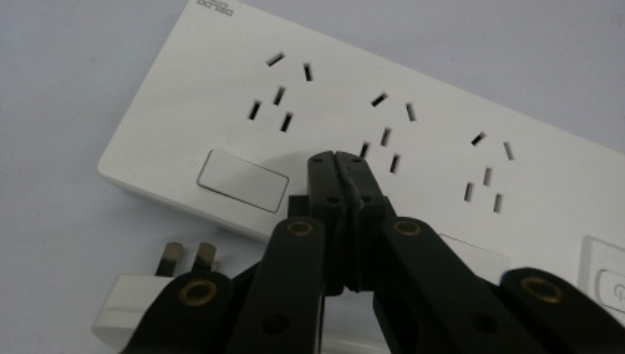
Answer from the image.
From the camera's viewpoint, the farther of the point at [145, 280] and the point at [62, 103] is the point at [62, 103].
Out of the plug @ [148, 288] and the power strip @ [221, 89], the one further from the camera is the power strip.
The point at [394, 221] lies at roughly 3.0 in from the camera.
